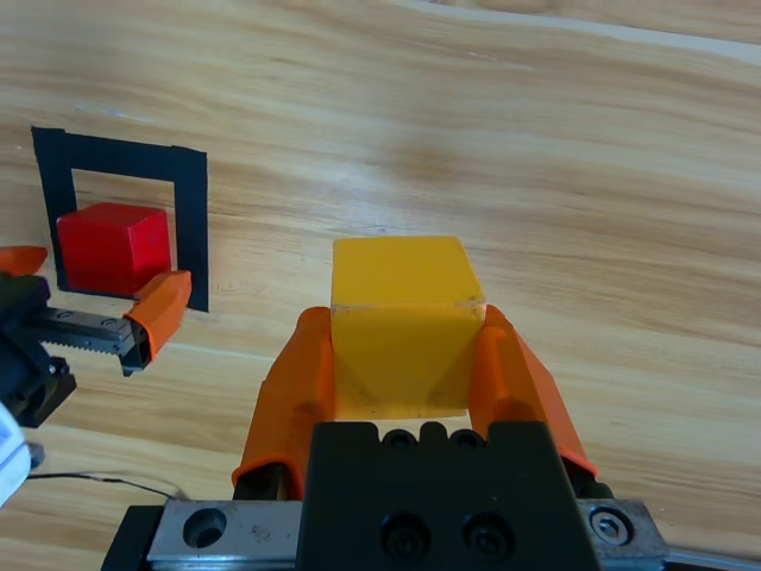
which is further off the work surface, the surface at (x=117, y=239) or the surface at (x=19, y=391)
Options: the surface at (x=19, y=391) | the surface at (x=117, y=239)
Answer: the surface at (x=19, y=391)
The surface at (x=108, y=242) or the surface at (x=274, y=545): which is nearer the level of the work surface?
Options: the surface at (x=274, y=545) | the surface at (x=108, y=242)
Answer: the surface at (x=108, y=242)
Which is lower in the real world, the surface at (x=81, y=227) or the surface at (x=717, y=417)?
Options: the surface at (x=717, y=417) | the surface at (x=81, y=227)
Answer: the surface at (x=717, y=417)
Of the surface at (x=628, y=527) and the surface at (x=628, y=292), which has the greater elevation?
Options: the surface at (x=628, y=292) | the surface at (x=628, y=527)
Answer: the surface at (x=628, y=527)
